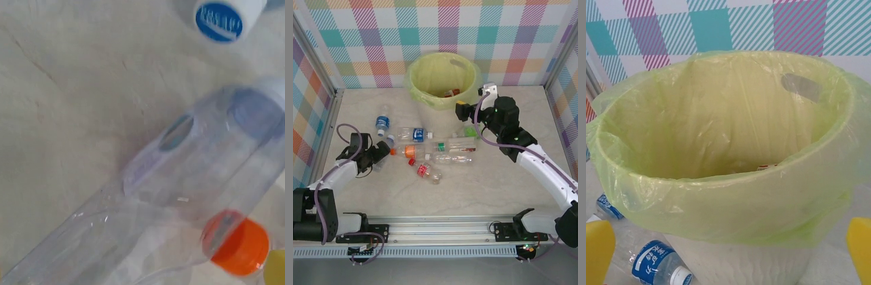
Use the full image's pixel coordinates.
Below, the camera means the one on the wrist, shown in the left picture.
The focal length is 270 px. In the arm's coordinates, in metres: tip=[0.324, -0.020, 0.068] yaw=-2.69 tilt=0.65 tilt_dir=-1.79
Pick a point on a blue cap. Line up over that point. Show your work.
Blue cap: at (219, 17)
Spot straight below the gripper: (89, 234)
Offset right in the picture ≈ 0.053 m
Offset up in the picture ≈ 0.107 m
Picture right, in the arm's axes = (cos(yaw), sin(yaw)) = (cos(-2.69), sin(-2.69)) = (-0.900, -0.436)
Picture up, in the arm's axes = (-sin(yaw), cos(yaw)) = (0.436, -0.900)
Move = offset right × picture right + offset up × picture up = 0.053 × (-0.900, -0.436) + 0.107 × (0.436, -0.900) = (-0.001, -0.119) m
Target = tip + move = (0.324, -0.020) + (-0.001, -0.119) = (0.323, -0.139) m
Length of the move = √((-0.001)² + (-0.119)²) = 0.119 m
Already lined up (within 0.02 m)? 0.119 ≥ 0.02, so no
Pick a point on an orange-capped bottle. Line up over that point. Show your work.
Orange-capped bottle: at (234, 242)
Spot straight below the gripper: (89, 234)
Offset right in the picture ≈ 0.062 m
Offset up in the picture ≈ -0.002 m
Picture right, in the arm's axes = (cos(yaw), sin(yaw)) = (cos(-2.69), sin(-2.69)) = (-0.900, -0.436)
Picture up, in the arm's axes = (-sin(yaw), cos(yaw)) = (0.436, -0.900)
Move = offset right × picture right + offset up × picture up = 0.062 × (-0.900, -0.436) + (-0.002) × (0.436, -0.900) = (-0.057, -0.025) m
Target = tip + move = (0.324, -0.020) + (-0.057, -0.025) = (0.267, -0.045) m
Length of the move = √((-0.057)² + (-0.025)²) = 0.062 m
Already lined up (within 0.02 m)? 0.062 ≥ 0.02, so no
